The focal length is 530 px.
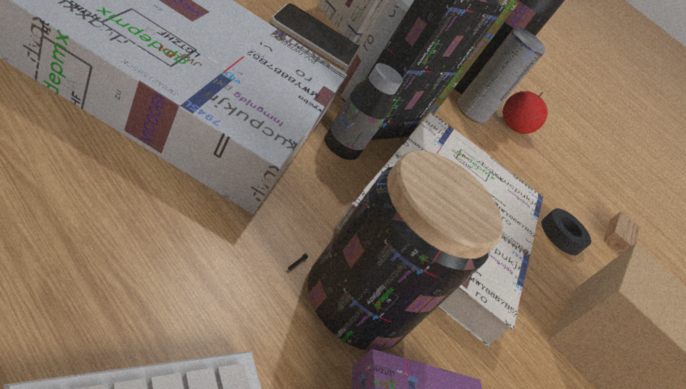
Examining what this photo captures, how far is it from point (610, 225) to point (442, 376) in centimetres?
48.9

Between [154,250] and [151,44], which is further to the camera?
[151,44]

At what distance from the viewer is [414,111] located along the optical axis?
0.599 m

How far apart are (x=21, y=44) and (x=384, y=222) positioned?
0.306 m

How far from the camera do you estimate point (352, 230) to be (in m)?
0.353

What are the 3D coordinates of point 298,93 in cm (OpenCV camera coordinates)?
(-4.1, -9.2, 48.0)

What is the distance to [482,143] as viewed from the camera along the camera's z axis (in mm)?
733

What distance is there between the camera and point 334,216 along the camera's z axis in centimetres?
47.4

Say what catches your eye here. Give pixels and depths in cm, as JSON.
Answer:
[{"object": "can", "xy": [501, 75], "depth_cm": 71.8}, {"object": "jar", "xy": [404, 250], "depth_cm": 31.9}, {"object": "bottle", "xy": [363, 113], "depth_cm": 50.7}]

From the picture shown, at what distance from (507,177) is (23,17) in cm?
50.2

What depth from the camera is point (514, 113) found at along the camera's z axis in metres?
0.787

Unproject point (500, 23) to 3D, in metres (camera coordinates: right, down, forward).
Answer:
(0.184, -0.199, 0.617)

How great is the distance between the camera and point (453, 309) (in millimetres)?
455

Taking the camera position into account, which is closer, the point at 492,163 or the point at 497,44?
the point at 492,163

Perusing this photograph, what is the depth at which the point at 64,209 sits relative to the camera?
34.7 centimetres

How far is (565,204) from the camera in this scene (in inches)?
28.71

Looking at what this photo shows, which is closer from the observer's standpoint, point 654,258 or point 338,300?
point 338,300

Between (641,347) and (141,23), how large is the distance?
50.5 centimetres
